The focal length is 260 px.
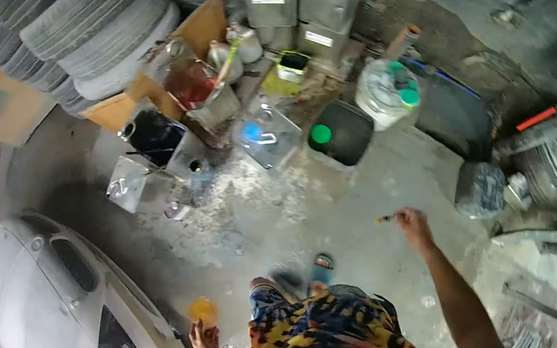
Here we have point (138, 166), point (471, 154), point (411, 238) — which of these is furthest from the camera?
point (471, 154)

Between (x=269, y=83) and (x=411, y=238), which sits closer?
(x=411, y=238)

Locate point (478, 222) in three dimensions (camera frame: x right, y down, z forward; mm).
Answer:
(1223, 276, 1257)

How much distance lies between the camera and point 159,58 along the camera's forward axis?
104.4 centimetres

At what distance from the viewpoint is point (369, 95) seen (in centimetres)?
113.7

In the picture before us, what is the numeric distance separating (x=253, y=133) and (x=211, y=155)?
1.465 feet

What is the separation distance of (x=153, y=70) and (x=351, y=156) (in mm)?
1085

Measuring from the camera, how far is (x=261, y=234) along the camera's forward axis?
4.612 feet

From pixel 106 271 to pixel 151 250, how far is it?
431mm

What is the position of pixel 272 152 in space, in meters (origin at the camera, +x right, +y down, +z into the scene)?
(-0.029, -0.098, 1.199)

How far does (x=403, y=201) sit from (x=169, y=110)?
1.41 meters

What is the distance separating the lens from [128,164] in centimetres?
123.1

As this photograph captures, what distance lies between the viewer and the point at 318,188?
142.1 cm

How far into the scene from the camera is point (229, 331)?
4.292ft

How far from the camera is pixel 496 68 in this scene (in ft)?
4.00

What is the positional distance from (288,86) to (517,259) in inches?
73.41

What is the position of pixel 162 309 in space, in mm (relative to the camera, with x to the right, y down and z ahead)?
(-779, 831, 1414)

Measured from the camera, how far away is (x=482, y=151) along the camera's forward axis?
1.35 meters

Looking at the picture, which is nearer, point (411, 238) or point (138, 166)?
point (411, 238)

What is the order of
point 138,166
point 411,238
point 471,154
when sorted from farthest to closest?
point 471,154 → point 138,166 → point 411,238

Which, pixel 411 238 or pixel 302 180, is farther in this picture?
pixel 302 180

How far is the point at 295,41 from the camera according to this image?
1.39 metres

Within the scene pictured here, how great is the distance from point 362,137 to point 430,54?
93.5cm
